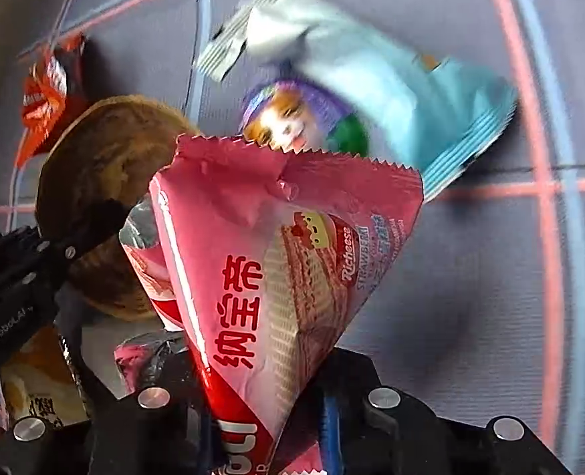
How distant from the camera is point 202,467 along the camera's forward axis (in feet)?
0.22

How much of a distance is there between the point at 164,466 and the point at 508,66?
184 millimetres

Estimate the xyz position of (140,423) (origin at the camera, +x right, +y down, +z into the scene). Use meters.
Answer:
(-0.029, 0.037, 0.070)

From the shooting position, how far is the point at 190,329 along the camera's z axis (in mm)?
80

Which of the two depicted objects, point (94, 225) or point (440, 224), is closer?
point (440, 224)

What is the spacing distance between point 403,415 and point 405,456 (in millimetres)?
12

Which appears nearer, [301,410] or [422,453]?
[422,453]

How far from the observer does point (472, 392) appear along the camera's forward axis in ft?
0.44

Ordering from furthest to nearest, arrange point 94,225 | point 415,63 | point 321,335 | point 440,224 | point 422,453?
point 94,225, point 440,224, point 415,63, point 321,335, point 422,453

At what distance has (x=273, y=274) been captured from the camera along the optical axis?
78 millimetres

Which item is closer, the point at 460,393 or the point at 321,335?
the point at 321,335

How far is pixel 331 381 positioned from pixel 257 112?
116 millimetres

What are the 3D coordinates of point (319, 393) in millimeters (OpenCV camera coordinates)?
(6, 35, 88)

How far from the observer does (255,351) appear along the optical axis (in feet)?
0.26

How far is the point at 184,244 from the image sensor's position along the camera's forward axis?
77mm

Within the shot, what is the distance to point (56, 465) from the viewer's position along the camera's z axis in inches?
2.47

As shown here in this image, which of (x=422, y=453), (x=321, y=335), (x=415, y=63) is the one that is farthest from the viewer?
(x=415, y=63)

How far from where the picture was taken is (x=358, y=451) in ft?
0.23

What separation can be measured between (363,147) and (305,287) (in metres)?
0.10

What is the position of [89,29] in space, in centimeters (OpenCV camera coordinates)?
(-15.6, -16.1, 26.0)

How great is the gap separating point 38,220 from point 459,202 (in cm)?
19.5

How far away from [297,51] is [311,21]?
2.2cm

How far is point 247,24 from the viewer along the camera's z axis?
6.33 inches
